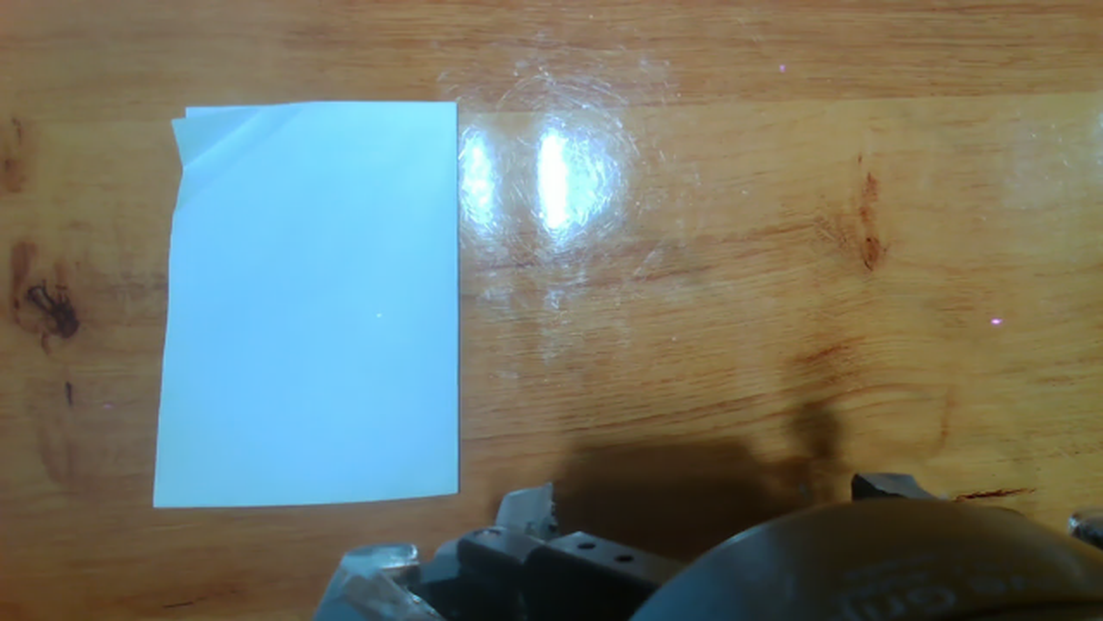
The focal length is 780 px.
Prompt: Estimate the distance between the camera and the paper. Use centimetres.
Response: 42.2 cm

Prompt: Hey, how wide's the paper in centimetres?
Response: 15.6 cm

